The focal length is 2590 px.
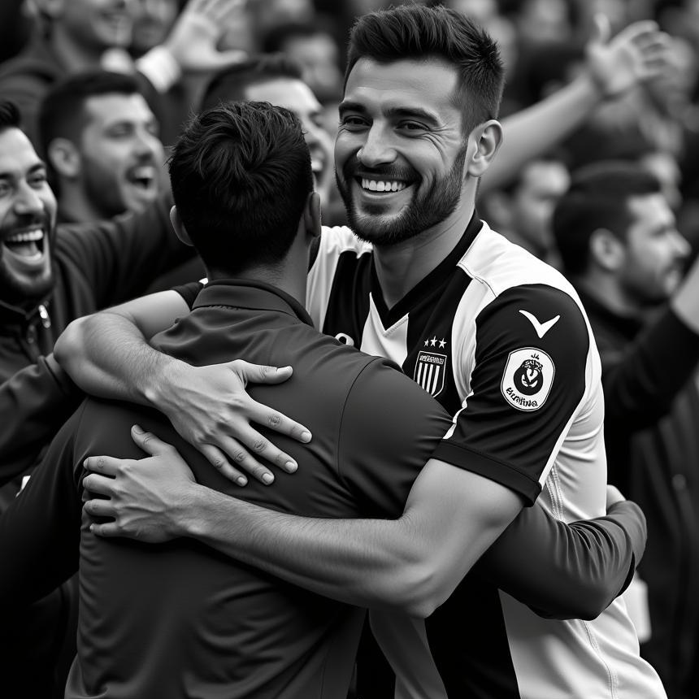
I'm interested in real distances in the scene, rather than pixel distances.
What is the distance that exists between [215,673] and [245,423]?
442 mm

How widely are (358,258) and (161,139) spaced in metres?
5.34

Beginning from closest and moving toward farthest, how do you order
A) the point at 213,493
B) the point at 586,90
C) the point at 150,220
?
the point at 213,493 → the point at 150,220 → the point at 586,90

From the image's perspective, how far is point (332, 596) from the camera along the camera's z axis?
457cm

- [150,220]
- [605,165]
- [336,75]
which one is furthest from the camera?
[336,75]

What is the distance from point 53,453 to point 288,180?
2.35ft

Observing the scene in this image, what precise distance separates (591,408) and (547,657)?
20.4 inches

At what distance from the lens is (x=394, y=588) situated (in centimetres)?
452

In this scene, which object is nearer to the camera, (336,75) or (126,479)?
(126,479)

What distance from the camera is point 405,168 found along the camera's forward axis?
17.5 feet

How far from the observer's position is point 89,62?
1175 centimetres

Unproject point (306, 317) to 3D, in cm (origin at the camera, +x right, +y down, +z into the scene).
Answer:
(-8, -6, 502)

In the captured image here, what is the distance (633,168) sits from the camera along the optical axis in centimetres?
1037

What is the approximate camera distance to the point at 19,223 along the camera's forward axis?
6.82 m

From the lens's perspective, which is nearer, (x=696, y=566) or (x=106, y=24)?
(x=696, y=566)

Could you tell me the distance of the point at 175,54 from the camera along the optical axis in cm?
1074

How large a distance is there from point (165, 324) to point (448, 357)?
34.7 inches

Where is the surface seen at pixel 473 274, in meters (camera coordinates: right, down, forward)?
(0.25, -0.15, 5.33)

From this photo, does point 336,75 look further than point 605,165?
Yes

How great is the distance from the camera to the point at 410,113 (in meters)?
5.30

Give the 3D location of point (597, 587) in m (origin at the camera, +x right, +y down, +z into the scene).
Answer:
(0.46, 0.44, 4.84)

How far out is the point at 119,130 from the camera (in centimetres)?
943

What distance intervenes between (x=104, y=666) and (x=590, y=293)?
5.41 m
